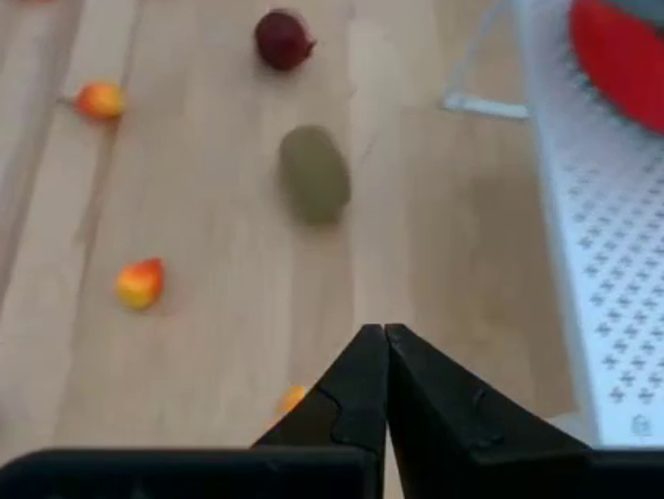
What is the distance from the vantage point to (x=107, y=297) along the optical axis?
1.116 feet

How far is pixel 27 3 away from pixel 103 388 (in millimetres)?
332

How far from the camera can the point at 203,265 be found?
364 millimetres

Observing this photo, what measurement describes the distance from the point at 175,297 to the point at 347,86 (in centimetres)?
24.5

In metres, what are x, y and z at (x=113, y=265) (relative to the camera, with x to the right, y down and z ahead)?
(-0.153, 0.011, 0.350)

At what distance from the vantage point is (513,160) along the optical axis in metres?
0.466

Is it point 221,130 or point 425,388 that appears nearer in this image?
point 425,388

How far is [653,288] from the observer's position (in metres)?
0.268

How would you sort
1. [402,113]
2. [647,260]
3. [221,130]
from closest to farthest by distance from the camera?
1. [647,260]
2. [221,130]
3. [402,113]

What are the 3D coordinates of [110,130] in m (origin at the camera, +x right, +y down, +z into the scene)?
(-0.173, -0.092, 0.391)

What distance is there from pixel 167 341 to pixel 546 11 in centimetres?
33.9

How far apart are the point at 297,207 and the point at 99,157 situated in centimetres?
15.5

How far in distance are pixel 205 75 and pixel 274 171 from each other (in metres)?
0.108

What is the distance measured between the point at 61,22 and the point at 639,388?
0.491 metres

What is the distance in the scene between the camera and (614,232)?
278 millimetres

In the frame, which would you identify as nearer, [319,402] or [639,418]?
[319,402]

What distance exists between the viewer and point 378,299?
382 mm

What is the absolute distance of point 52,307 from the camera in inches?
12.99

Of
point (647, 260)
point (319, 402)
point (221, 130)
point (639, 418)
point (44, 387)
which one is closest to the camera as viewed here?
point (319, 402)

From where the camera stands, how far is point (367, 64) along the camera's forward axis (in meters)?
0.476

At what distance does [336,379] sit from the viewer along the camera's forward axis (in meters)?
0.077

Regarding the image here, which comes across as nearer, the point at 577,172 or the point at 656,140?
the point at 577,172

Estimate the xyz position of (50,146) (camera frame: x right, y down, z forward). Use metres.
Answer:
(-0.211, -0.077, 0.376)
